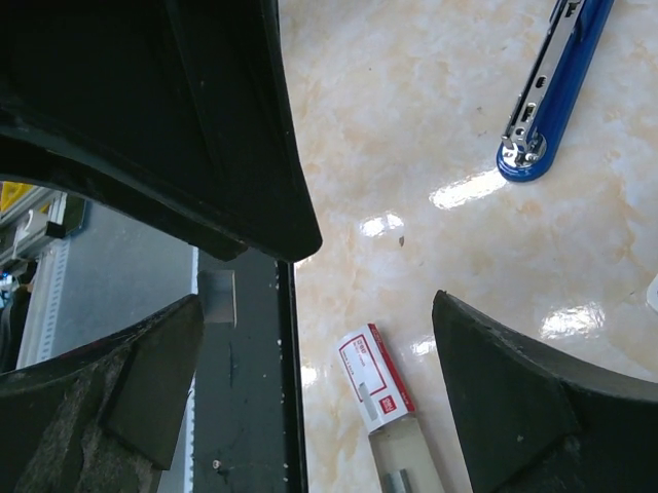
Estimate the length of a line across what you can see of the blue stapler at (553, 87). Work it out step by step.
Physical size ≈ 3.6 cm
Edges: (529, 78), (577, 96)
Size in the image = √((577 - 529)² + (96 - 78)²) = 51 px
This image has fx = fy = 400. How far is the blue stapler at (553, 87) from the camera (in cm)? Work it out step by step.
Distance from the camera = focal length × physical size / size in the image = 400 × 3.6 / 51 = 28.2 cm
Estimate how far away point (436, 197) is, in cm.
31.9
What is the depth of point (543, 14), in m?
0.308
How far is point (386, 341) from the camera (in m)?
0.310
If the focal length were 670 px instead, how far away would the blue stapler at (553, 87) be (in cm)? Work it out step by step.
Distance from the camera = focal length × physical size / size in the image = 670 × 3.6 / 51 = 47.3 cm
